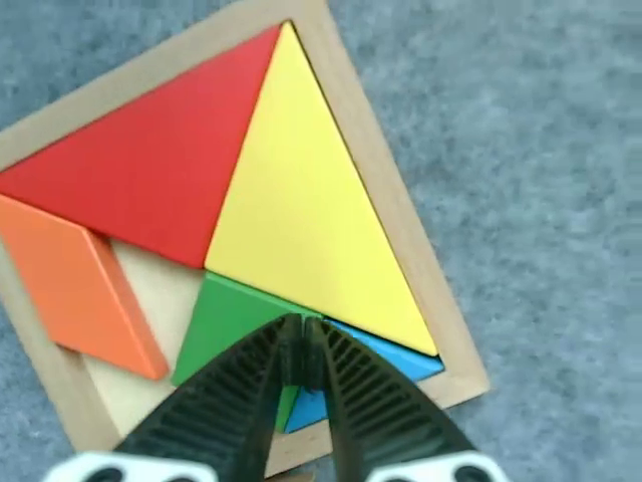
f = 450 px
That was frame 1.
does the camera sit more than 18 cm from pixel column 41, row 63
no
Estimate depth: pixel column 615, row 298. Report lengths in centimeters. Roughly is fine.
12
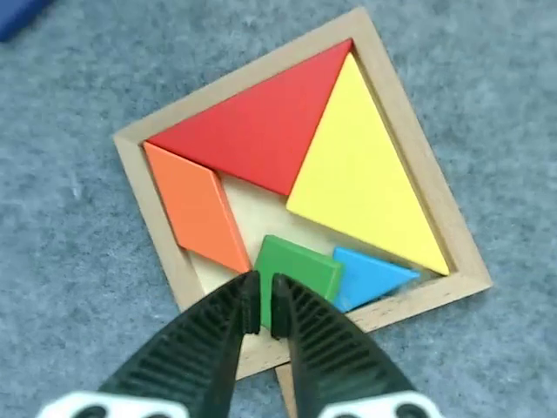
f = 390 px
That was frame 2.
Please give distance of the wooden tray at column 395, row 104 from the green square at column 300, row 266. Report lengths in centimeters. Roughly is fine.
7
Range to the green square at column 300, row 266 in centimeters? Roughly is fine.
16
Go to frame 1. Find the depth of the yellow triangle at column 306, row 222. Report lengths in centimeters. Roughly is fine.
12
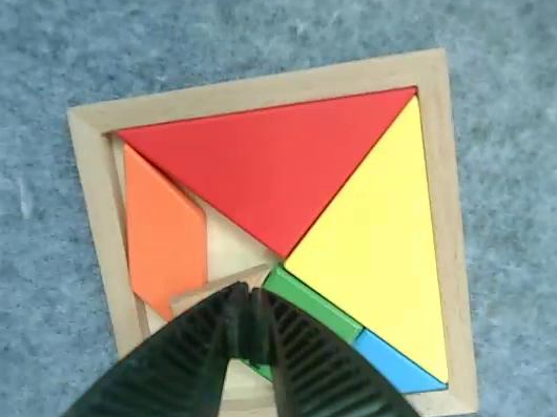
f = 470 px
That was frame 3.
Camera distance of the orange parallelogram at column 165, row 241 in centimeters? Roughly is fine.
16
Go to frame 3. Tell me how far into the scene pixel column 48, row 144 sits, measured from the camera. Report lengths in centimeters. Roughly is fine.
17
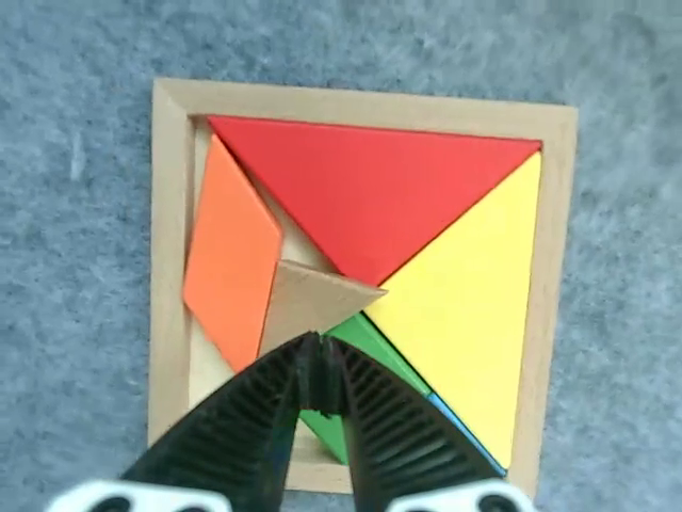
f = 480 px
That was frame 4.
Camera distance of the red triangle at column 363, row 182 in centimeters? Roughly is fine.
14
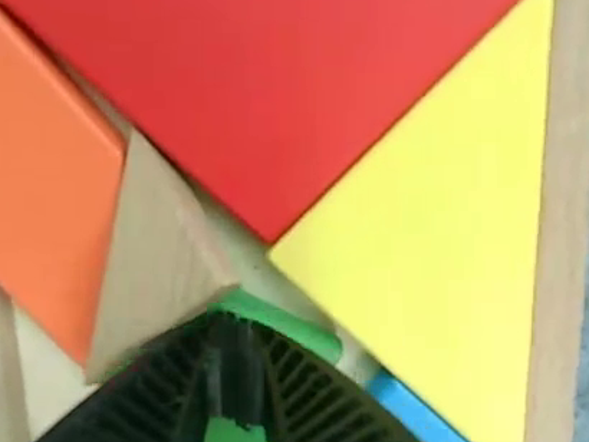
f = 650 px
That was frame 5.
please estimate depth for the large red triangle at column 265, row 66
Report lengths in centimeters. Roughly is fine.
11
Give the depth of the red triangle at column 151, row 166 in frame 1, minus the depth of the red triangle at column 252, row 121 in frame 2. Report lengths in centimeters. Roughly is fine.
-4
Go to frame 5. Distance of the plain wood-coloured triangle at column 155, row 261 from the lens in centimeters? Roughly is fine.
12
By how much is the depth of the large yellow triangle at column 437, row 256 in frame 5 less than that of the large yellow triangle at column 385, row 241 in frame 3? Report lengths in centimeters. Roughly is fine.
3
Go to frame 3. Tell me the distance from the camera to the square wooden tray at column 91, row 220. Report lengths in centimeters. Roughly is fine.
16
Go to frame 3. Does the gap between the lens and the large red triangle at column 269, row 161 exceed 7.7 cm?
yes
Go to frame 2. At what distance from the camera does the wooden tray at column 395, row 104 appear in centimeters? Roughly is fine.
16
